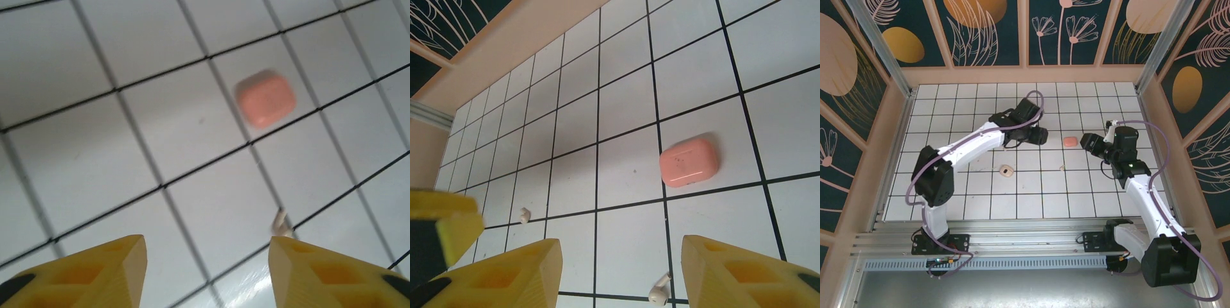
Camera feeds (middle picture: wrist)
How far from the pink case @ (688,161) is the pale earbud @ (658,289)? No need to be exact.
13 cm.

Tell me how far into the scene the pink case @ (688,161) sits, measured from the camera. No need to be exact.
26 cm.

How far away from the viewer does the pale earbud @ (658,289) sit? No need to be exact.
25 cm.

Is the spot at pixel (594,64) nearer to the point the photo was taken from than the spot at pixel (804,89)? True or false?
False.

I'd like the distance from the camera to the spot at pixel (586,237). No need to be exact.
33 cm.

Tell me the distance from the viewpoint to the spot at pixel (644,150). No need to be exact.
32 cm.

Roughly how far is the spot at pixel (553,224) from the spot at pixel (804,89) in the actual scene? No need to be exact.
34 cm.

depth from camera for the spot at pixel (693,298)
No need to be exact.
8 cm.

